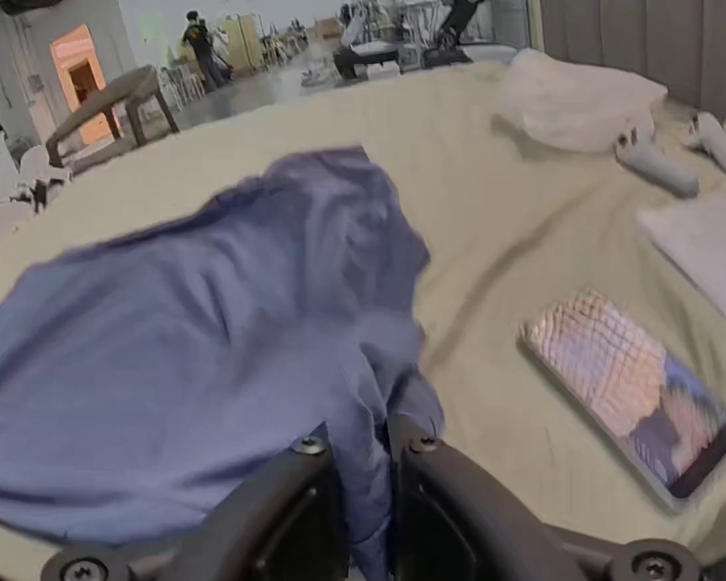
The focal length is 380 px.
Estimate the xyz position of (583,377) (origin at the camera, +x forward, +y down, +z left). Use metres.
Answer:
(0.198, 0.054, -0.130)

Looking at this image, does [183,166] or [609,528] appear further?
[183,166]

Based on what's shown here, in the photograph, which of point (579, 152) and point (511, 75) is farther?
point (511, 75)

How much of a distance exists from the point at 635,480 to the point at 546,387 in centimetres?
7.7

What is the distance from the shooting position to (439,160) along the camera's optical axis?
460 millimetres

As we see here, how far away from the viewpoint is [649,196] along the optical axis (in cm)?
31.5

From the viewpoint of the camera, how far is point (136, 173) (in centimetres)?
77.4

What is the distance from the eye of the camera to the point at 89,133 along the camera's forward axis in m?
5.688

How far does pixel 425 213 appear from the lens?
1.214 feet

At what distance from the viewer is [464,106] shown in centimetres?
62.2

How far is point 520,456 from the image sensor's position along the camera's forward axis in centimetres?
17.8

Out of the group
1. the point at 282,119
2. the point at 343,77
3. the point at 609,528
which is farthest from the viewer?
the point at 343,77

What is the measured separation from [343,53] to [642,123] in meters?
4.004

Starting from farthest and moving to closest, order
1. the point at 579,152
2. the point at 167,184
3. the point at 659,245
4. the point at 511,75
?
the point at 167,184, the point at 511,75, the point at 579,152, the point at 659,245

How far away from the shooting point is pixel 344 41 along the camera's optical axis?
11.778ft

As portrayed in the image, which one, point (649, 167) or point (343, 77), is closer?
point (649, 167)

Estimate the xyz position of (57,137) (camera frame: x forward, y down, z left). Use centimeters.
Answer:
(134.8, -70.3, 150.4)

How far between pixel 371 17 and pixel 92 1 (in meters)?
5.624

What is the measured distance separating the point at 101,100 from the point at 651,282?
2.268 meters

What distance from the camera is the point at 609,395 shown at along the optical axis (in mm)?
185

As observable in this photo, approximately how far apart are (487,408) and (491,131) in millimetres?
441

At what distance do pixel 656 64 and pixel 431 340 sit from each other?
2.490ft

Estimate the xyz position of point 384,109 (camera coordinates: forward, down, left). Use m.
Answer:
(0.695, -0.358, -0.041)
